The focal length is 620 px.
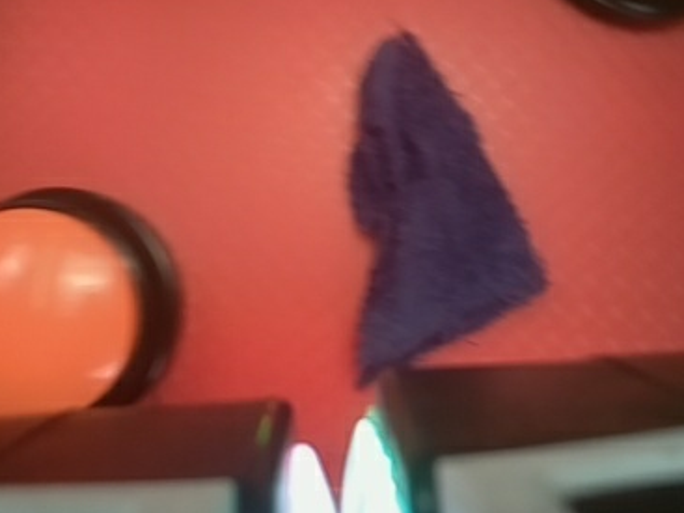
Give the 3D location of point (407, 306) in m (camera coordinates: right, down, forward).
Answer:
(0.024, 0.018, 0.225)

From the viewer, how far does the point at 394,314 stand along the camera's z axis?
0.741 ft

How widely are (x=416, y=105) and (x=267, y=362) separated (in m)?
0.111

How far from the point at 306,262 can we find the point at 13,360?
10.6 cm

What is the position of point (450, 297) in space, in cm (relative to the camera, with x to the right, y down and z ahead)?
(3.9, 1.5, 22.6)

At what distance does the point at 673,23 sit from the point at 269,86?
6.28 inches

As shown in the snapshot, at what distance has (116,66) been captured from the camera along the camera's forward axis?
231 mm

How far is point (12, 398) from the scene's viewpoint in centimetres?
20.4

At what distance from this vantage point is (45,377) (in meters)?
0.203

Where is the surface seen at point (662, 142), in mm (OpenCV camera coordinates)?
(124, -44, 232)

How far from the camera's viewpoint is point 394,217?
22.3 centimetres

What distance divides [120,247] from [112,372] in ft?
0.138

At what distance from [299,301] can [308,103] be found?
75 millimetres

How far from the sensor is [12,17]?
0.231 m

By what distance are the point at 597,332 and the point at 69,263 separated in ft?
0.631

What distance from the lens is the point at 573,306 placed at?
0.767 ft

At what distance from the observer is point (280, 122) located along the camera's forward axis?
0.759 ft

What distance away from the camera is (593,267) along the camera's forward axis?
0.233 metres
